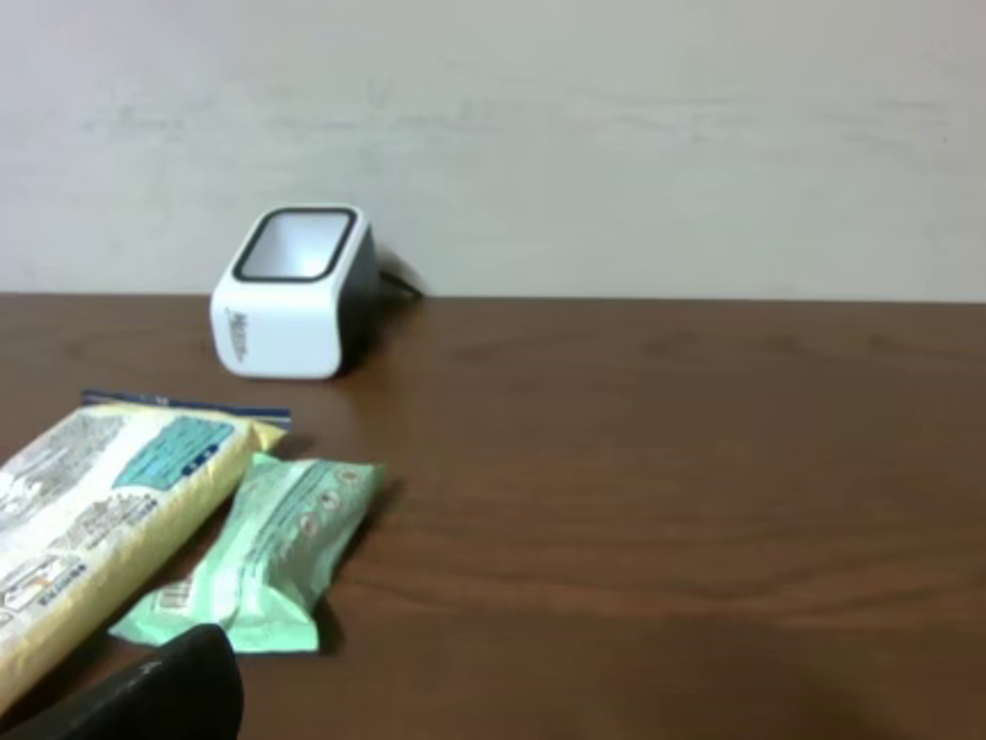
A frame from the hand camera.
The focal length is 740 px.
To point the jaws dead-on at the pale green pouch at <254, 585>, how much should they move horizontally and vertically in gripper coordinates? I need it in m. left 0.132 m, down 0.109 m
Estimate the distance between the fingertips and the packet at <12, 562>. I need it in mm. 305 mm
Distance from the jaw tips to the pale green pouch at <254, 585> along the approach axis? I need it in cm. 15.7 cm
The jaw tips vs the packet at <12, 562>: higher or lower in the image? lower
